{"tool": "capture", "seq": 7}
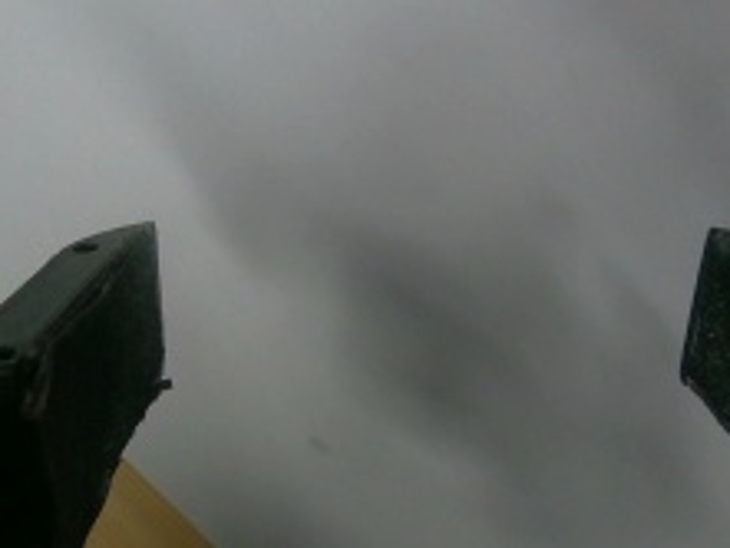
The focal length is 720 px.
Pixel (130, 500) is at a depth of 6 inches.
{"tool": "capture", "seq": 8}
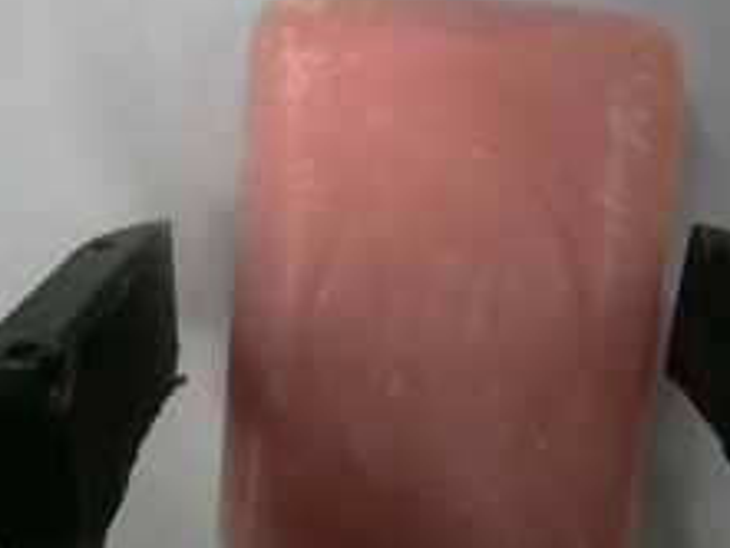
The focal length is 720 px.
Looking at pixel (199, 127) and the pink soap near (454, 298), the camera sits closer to the pink soap near (454, 298).
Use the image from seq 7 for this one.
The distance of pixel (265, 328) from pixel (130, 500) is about 2 inches.
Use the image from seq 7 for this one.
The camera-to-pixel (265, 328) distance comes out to 6 inches.
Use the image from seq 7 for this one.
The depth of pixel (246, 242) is 5 inches.
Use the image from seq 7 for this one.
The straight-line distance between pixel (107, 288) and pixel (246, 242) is 2 inches.
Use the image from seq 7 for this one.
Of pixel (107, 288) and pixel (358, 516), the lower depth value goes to pixel (107, 288).
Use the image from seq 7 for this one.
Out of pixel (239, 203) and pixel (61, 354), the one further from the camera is pixel (239, 203).
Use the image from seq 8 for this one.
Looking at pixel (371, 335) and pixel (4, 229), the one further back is pixel (4, 229).
